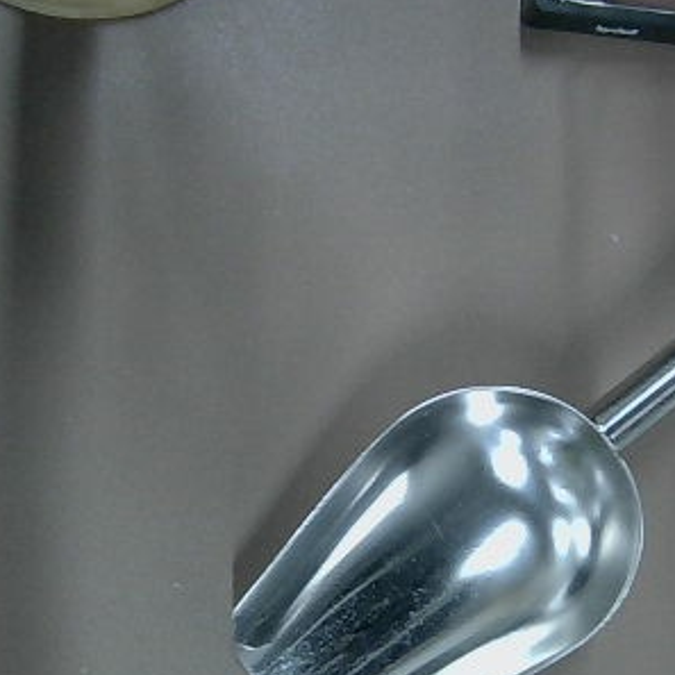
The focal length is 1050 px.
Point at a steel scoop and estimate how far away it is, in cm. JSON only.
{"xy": [473, 548], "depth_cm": 36.0}
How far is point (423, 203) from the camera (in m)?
0.370
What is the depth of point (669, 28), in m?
0.372
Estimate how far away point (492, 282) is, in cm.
37.4
